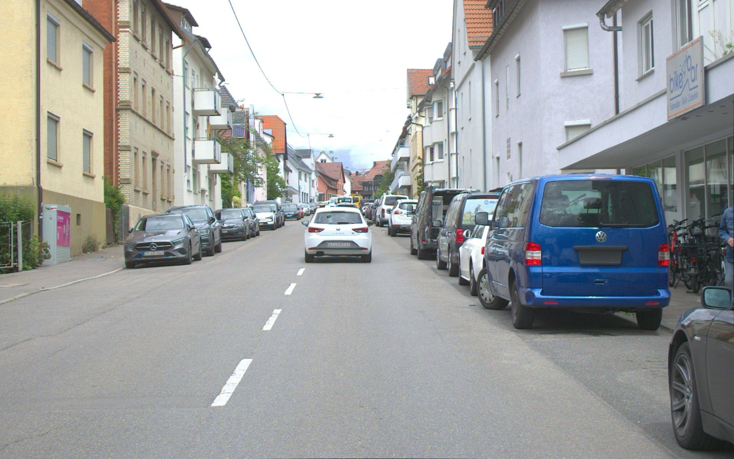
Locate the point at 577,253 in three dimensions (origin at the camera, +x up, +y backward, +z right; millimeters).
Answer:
(-340, -15726, 2550)

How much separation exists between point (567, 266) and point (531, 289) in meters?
0.64

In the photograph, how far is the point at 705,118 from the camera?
19564mm

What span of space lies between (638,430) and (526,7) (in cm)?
3415

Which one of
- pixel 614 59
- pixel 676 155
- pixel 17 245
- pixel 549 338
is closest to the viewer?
pixel 549 338

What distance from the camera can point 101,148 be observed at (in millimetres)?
44858

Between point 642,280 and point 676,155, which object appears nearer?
point 642,280

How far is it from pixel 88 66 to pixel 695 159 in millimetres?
23113

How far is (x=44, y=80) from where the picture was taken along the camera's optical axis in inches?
1433

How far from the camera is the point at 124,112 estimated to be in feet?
172

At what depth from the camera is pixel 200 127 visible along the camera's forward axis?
73.3 m

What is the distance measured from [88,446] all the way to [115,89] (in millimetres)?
39581

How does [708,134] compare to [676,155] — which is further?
[676,155]

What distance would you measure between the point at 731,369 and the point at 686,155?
752 inches

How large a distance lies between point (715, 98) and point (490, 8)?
4431 centimetres

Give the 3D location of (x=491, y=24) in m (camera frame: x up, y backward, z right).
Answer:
(9.24, -60.87, 5.91)

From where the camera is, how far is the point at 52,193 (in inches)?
1444

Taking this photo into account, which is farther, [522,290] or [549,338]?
[522,290]

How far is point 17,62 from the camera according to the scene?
119 ft

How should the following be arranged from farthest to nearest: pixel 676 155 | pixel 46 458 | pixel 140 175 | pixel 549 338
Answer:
pixel 140 175, pixel 676 155, pixel 549 338, pixel 46 458

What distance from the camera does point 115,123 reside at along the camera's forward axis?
46528 mm

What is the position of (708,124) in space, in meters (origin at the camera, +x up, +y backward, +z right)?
(1.58, -20.64, 5.42)

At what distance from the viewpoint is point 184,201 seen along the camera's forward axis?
64.8m
